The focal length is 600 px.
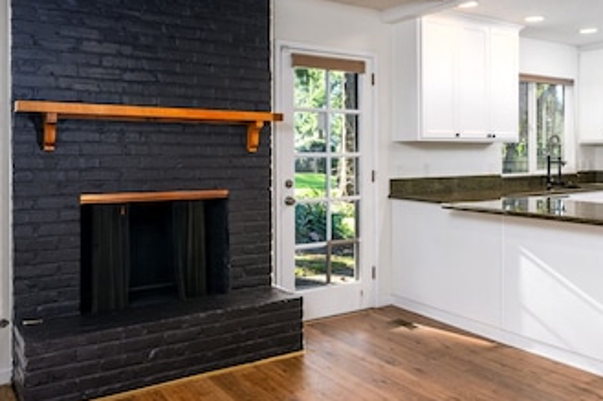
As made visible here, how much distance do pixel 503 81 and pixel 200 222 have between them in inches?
114

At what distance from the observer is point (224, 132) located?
13.9 ft

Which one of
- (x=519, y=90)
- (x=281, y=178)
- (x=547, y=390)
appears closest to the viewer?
(x=547, y=390)

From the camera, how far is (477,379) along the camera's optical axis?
336 centimetres

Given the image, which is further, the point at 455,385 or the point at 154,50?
the point at 154,50

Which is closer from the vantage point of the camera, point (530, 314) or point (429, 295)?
point (530, 314)

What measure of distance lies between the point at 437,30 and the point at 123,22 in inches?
94.9

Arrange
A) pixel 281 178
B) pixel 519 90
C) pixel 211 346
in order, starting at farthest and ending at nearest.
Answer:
1. pixel 519 90
2. pixel 281 178
3. pixel 211 346

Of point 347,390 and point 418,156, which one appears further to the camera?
point 418,156

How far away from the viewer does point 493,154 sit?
552cm

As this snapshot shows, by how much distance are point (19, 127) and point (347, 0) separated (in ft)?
8.14

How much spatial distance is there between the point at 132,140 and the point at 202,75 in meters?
0.62

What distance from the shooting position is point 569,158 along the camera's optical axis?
626cm

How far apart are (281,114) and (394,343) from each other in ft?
5.82

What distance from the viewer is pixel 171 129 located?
4.04m

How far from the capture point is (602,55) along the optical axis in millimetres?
5927

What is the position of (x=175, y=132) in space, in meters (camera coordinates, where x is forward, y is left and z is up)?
(4.05, 0.80, 0.45)

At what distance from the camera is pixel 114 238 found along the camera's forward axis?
3.96 m

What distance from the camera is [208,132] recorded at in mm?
4170

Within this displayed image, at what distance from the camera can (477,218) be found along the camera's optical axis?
418 cm

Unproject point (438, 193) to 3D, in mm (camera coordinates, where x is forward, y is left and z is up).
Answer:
(5223, -1236, 66)

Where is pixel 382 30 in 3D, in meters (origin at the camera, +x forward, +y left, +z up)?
(4.99, -0.70, 1.46)

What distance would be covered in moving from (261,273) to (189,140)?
3.46 ft
